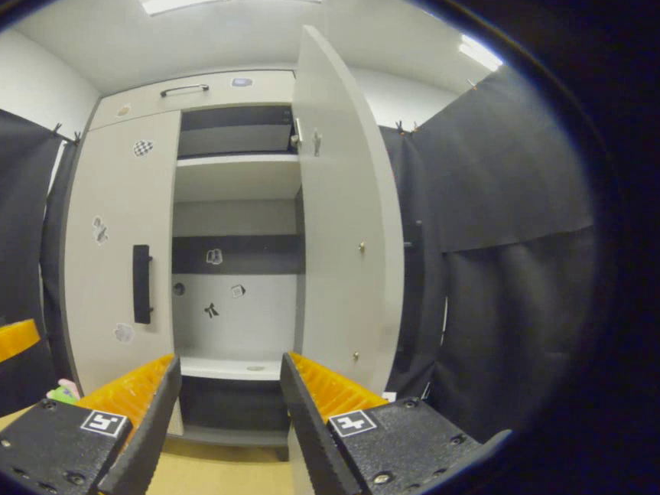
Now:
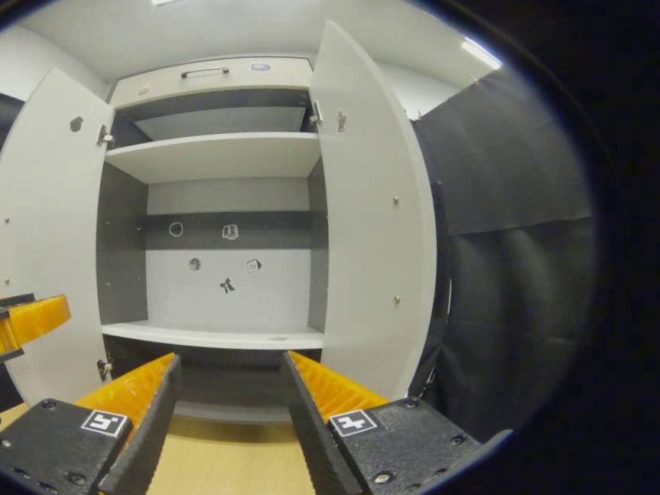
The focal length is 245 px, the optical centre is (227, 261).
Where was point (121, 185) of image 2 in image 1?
hidden
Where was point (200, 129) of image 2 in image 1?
[184, 150]
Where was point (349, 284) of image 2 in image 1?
[322, 322]
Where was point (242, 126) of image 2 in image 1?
[225, 146]
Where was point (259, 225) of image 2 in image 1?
[244, 249]
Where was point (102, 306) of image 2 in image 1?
hidden
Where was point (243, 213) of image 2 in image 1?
[227, 237]
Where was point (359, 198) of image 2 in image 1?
[332, 232]
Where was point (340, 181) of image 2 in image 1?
[317, 210]
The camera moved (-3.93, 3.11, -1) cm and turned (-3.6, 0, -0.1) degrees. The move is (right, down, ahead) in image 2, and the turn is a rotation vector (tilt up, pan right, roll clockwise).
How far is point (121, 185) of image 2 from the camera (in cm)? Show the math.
Same point in image 1: hidden, so can't triangulate
Estimated depth ≈ 48.4 cm
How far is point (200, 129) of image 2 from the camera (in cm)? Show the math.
Same point in image 1: (184, 150)
Lens distortion: too large to triangulate
Estimated depth ≈ 53.1 cm
